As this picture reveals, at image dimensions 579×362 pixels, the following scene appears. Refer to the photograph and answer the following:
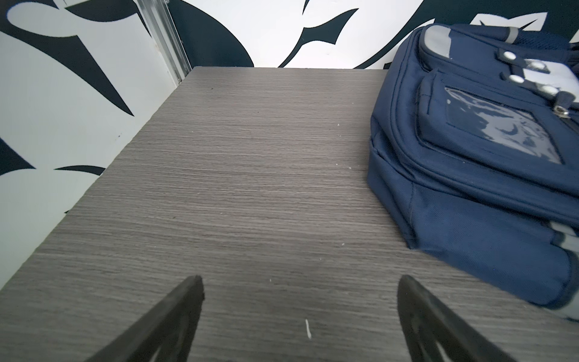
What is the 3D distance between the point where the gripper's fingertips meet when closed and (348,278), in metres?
0.077

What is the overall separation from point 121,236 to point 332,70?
389 millimetres

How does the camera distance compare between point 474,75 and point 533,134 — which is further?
point 474,75

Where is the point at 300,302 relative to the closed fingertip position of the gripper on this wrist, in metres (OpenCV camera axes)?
(0.004, 0.036, 0.052)

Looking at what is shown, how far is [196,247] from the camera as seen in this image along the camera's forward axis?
0.176 meters

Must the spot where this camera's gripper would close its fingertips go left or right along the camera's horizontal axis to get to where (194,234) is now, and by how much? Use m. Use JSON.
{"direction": "left", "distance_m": 0.092}

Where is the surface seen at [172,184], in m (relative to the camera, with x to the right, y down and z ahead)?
(-0.137, 0.011, 0.225)

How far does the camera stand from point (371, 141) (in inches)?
8.04

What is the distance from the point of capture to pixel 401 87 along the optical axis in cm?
21.3

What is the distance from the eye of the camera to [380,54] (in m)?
0.405

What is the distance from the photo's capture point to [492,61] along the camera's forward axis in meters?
0.260

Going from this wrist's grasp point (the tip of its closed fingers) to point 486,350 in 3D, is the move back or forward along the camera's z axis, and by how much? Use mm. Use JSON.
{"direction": "back", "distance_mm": 37}

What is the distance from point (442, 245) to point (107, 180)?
341mm

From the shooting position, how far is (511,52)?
26.9 centimetres

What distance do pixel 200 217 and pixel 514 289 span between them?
25.2 centimetres

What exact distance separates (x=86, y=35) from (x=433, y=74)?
1.436 feet

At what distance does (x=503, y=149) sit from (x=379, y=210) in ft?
0.318

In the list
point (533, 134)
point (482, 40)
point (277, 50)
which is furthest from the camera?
point (277, 50)

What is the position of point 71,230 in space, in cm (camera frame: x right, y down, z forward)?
(-21.7, 5.1, 19.5)

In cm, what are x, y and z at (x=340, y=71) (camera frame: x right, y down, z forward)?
(8.5, -18.3, 38.5)

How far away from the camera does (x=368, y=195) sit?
0.200 metres

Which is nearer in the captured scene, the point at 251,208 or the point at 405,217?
the point at 405,217

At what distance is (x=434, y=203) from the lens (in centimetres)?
15.4

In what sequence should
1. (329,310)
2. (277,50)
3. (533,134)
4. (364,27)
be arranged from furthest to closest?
(277,50)
(364,27)
(533,134)
(329,310)

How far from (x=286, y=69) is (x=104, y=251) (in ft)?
1.206

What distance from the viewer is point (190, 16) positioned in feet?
1.305

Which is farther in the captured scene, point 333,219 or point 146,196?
point 146,196
